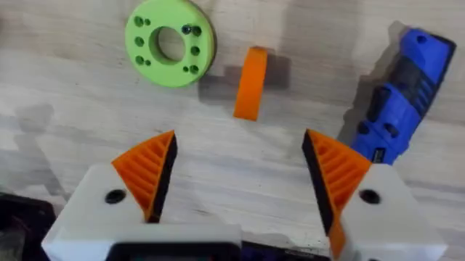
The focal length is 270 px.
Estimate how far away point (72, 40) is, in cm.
29.5
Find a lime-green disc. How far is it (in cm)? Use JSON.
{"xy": [158, 14], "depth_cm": 25.1}
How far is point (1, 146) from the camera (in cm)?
38.0
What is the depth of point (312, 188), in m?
0.35
